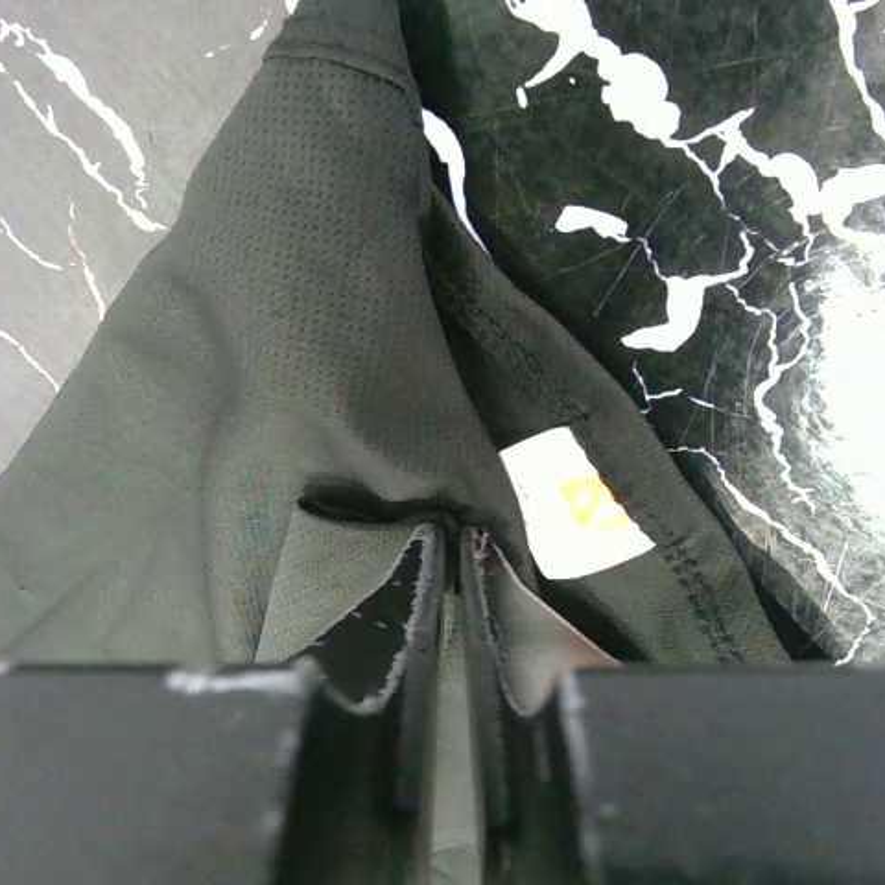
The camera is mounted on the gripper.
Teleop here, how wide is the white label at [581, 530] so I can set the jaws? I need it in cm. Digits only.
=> 1.8
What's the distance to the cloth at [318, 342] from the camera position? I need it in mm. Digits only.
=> 124
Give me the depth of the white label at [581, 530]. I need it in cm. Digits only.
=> 13.9
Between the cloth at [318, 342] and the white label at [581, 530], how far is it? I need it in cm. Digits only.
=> 6.0
